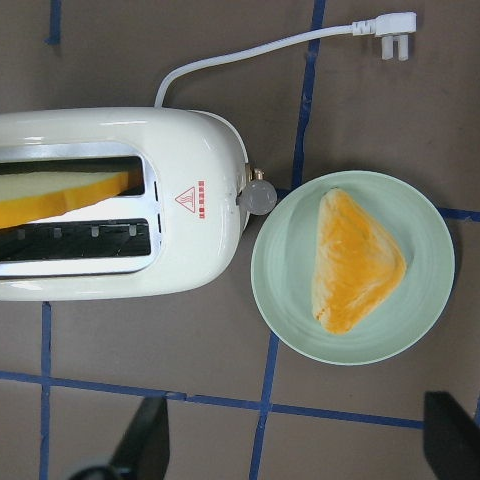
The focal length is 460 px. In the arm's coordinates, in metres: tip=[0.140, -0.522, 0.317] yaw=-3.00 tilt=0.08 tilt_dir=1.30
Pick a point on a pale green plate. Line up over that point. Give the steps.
Pale green plate: at (282, 265)
Going straight down, the gripper lands at: (281, 247)
Offset right in the image ≈ 0.000 m
Offset up in the image ≈ -0.018 m
Image right, in the arm's axes = (cos(yaw), sin(yaw)) = (cos(-3.00), sin(-3.00)) = (-0.990, -0.141)
Image up, in the arm's axes = (-sin(yaw), cos(yaw)) = (0.141, -0.990)
Move = offset right * image right + offset up * image up = 0.000 * (-0.990, -0.141) + (-0.018) * (0.141, -0.990) = (-0.003, 0.018) m
Goal = tip + move = (0.140, -0.522) + (-0.003, 0.018) = (0.137, -0.504) m
Distance to move = sqrt((-0.003)^2 + 0.018^2) = 0.018 m
Lined up before moving (within 0.02 m)? 0.018 < 0.02, so yes
